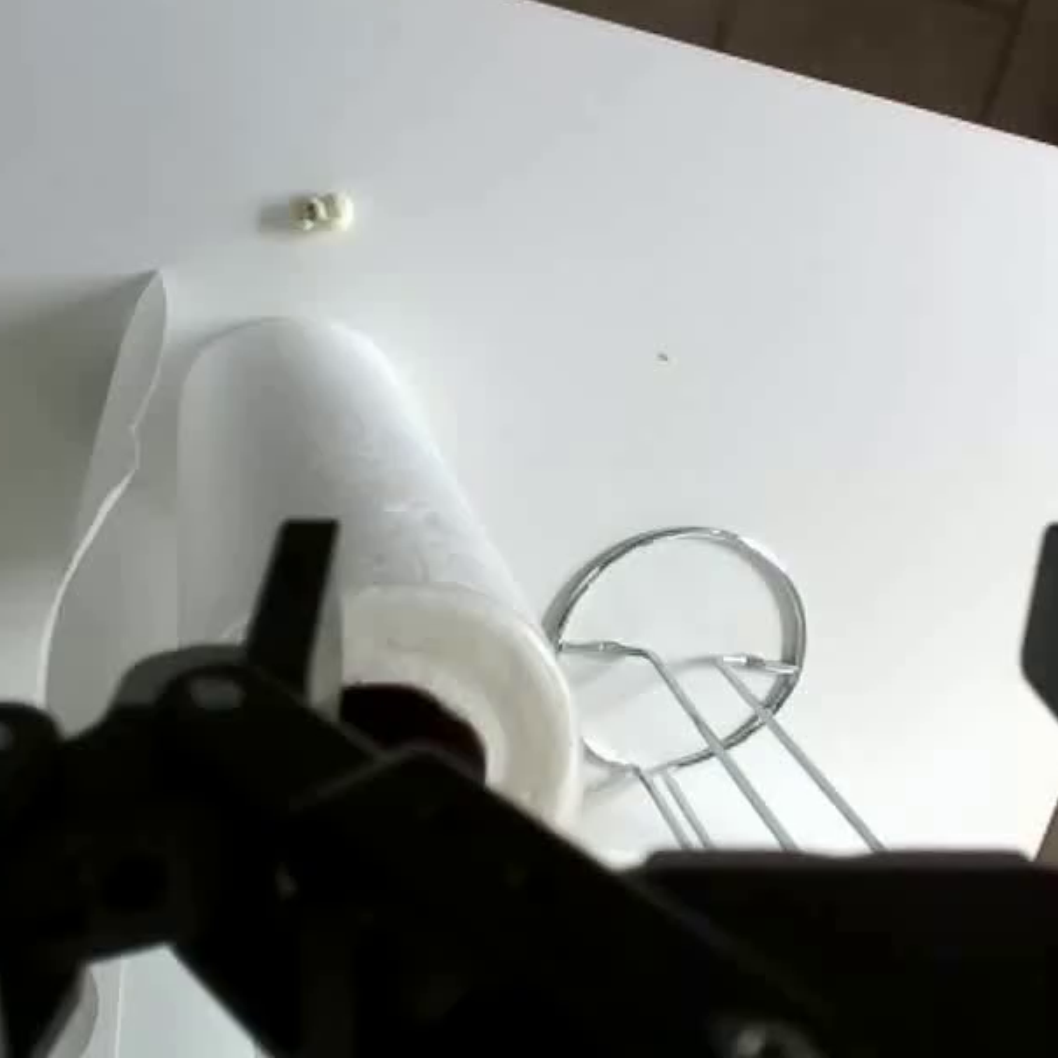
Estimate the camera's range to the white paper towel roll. 15.2 in.
